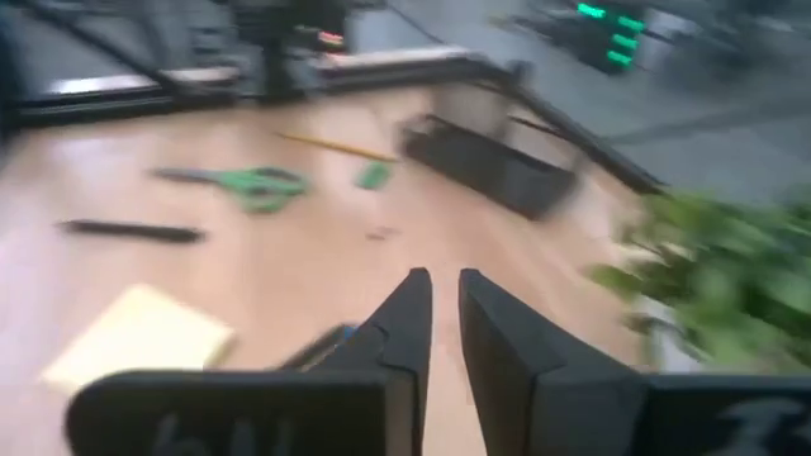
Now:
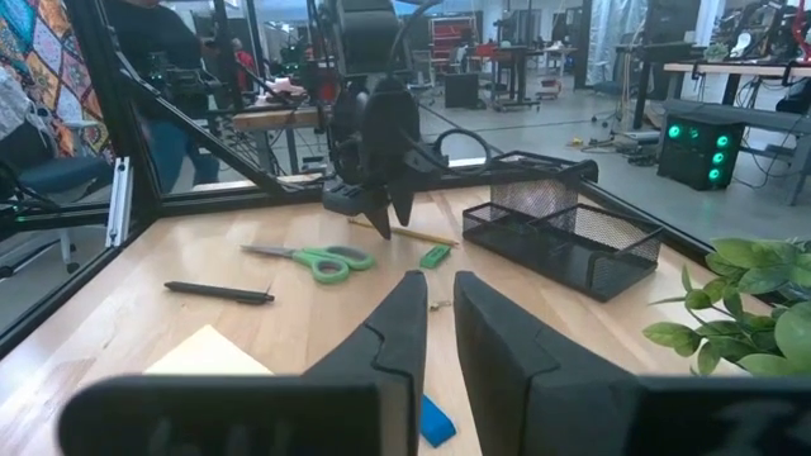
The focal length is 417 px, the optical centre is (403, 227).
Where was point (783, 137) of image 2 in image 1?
[682, 22]
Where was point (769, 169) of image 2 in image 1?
[668, 55]
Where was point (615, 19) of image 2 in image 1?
out of view
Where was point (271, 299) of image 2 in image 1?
[199, 235]
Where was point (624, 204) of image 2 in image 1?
[553, 112]
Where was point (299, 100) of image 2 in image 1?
out of view
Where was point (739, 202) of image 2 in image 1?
[642, 89]
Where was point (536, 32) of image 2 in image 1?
out of view
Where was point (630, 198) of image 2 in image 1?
[544, 82]
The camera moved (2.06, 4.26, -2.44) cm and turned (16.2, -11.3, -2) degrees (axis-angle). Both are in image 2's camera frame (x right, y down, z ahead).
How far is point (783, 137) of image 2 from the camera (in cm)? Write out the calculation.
In image 1: (682, 22)
Lens distortion: small
Without the rotation = (682, 22) rotated by (-16.2, 11.3, 2) degrees = (790, 144)
Shift in x = 790 - 783 = 7 px, too small to triangulate
Depth ≈ 304.7 cm
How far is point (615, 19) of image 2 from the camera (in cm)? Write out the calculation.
In image 1: out of view, so can't triangulate
Depth ≈ 420.0 cm
